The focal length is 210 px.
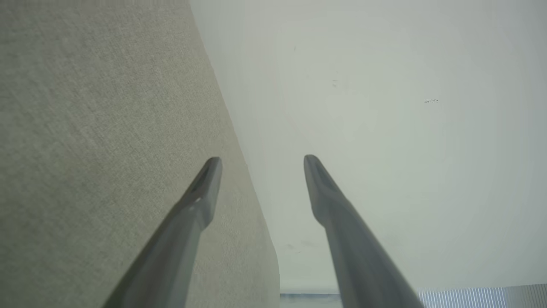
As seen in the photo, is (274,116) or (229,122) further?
(274,116)

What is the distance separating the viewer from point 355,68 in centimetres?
54.2

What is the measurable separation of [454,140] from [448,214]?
0.379m

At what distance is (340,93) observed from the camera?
22.85 inches

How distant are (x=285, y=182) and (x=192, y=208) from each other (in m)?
0.712

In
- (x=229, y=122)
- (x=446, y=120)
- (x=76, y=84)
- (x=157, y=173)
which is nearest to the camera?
(x=76, y=84)

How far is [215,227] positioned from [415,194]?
2.582ft

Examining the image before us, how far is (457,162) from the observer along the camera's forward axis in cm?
68.3

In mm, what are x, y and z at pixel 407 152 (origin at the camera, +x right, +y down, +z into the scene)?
(438, 17, 676)

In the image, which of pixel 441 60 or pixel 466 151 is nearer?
pixel 441 60

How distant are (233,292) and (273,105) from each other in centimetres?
45.9

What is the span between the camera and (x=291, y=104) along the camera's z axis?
60.6 centimetres

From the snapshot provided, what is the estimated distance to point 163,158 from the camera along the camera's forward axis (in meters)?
0.209

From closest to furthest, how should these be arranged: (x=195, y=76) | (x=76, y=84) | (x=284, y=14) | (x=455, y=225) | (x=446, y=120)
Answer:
(x=76, y=84) < (x=195, y=76) < (x=284, y=14) < (x=446, y=120) < (x=455, y=225)

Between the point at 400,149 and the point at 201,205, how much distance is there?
0.737 m

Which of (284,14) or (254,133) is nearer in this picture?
(284,14)

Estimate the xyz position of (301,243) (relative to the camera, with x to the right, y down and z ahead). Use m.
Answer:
(0.135, 0.454, 0.989)

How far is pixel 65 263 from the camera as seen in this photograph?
0.397 feet

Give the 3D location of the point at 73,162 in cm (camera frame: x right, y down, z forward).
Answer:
(-13.1, 0.9, 13.1)

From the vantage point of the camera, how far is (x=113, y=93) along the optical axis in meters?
0.163

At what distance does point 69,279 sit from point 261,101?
1.767 feet

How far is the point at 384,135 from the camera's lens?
646 mm

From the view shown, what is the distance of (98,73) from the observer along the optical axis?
0.503 ft
